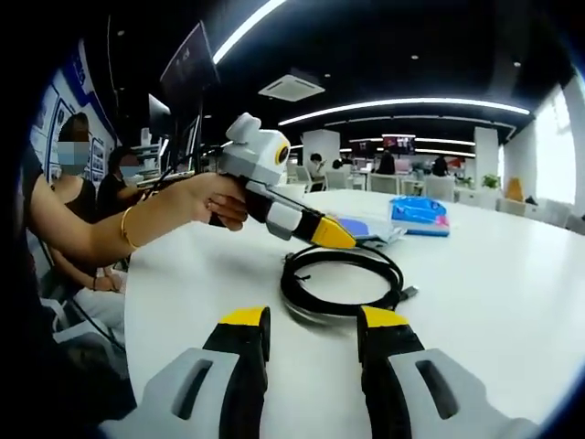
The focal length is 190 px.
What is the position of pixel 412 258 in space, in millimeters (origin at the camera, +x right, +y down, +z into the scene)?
(152, 53, 260)

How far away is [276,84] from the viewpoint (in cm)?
281.1

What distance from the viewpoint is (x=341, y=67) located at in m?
2.587

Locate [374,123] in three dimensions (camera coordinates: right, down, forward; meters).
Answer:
(1.705, -2.653, 4.561)

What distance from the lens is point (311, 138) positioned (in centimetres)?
486.8

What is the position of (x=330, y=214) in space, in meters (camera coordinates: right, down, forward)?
(0.056, -0.024, 0.549)

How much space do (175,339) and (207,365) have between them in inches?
3.73

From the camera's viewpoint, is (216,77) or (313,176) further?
(313,176)

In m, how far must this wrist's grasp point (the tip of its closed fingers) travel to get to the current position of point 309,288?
0.071

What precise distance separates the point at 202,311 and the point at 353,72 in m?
3.952

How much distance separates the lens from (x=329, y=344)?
12.3 cm

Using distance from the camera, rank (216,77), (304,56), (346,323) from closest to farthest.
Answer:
(346,323) < (216,77) < (304,56)

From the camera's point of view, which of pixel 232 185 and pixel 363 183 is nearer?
pixel 232 185

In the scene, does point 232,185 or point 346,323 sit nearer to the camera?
point 346,323

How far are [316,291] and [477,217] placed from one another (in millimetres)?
723

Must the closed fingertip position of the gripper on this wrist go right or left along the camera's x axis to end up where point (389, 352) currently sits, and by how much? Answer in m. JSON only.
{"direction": "right", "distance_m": 0.021}

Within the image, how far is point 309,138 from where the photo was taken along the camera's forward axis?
4.880 m

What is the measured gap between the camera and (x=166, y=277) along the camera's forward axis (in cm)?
19.3

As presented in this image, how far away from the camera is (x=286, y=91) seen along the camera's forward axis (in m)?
3.110

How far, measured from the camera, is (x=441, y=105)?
3.193 m

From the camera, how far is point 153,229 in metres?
0.194

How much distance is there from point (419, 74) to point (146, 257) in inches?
166.20

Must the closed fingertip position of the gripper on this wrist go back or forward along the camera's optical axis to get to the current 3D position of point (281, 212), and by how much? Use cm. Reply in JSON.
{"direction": "forward", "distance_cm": 6.2}

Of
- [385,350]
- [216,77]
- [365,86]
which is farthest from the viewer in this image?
[365,86]

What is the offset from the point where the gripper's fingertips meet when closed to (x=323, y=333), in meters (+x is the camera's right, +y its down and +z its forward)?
(-0.002, 0.031, 0.007)

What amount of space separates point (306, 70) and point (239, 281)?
3.761 m

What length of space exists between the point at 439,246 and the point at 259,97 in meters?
4.538
